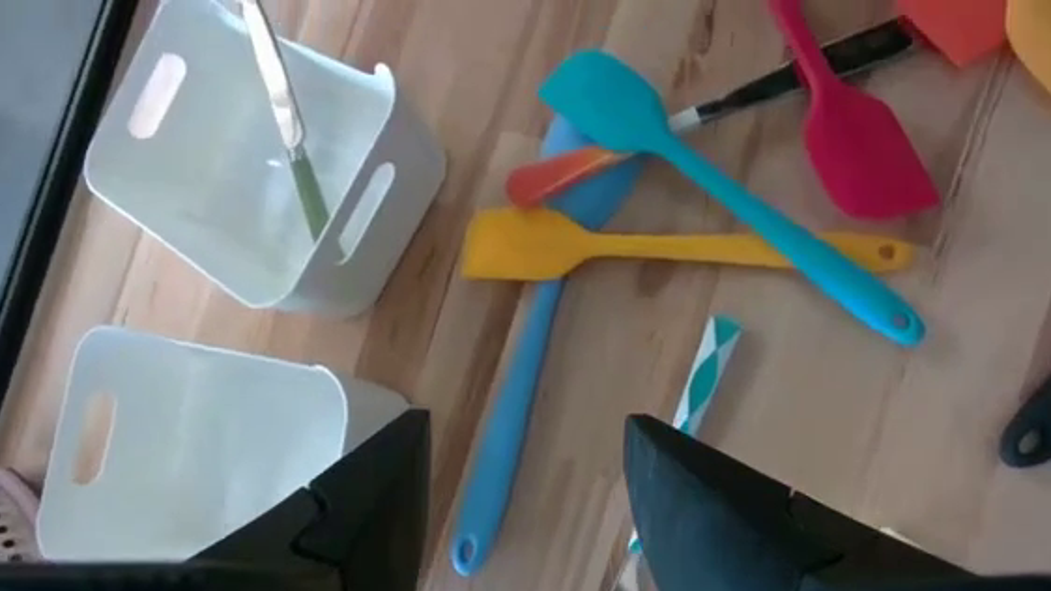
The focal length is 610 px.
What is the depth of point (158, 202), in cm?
40.1
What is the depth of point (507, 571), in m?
0.32
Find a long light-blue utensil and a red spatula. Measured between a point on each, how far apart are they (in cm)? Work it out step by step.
Long light-blue utensil: at (599, 94), depth ≈ 30.2 cm
Red spatula: at (864, 158), depth ≈ 26.1 cm
Offset across the image ≈ 11.6 cm
Depth offset = 30.2 − 26.1 = 4.1 cm
Straight-line distance = √(offset across the image² + depth offset²) = √(11.6² + 4.1²) = 12.3 cm
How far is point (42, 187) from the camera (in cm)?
49.5
